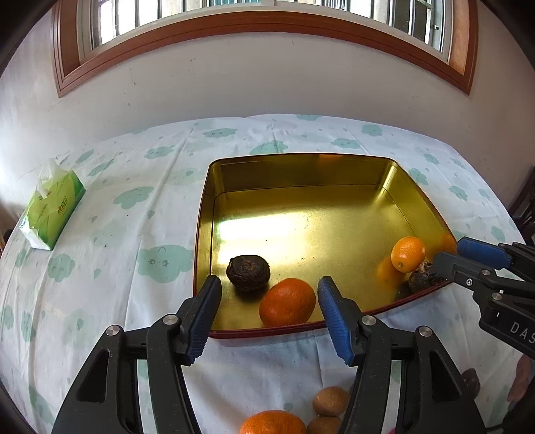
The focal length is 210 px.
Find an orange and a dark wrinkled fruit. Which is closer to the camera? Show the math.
Orange: pixel (287, 302), depth ≈ 12.8 cm
Dark wrinkled fruit: pixel (248, 272), depth ≈ 15.5 cm
Comparison: 12.8 < 15.5
Answer: orange
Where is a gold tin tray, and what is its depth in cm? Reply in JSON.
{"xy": [301, 170], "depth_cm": 23.8}
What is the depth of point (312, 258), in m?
0.19
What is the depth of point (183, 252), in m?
0.19
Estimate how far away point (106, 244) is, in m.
0.19
